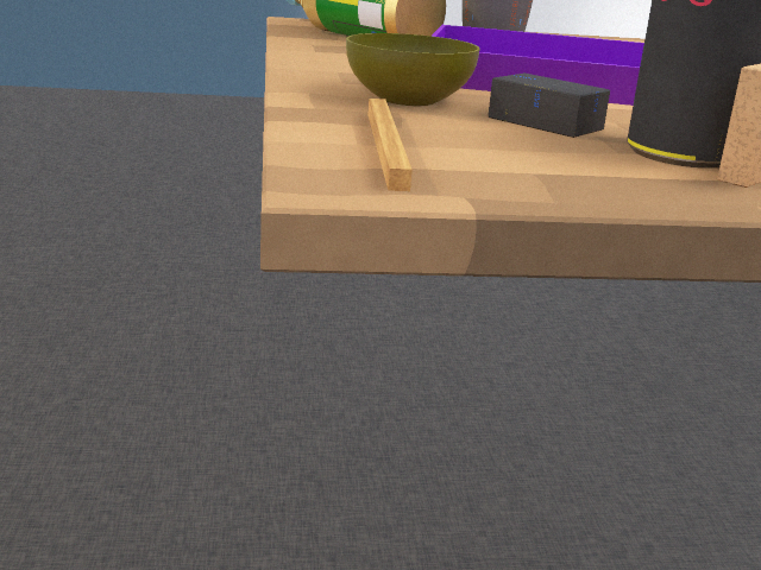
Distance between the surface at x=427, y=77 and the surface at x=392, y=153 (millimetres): 154 mm
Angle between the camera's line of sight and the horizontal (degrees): 23 deg
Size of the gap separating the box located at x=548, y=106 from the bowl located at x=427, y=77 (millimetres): 21 mm
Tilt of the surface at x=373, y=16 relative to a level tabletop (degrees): 80 deg
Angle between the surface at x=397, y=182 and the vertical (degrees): 0 deg
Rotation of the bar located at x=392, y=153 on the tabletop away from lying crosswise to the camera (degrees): 86 deg
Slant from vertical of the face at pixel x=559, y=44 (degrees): 0 deg
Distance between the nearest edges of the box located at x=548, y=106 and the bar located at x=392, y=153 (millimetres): 70 mm
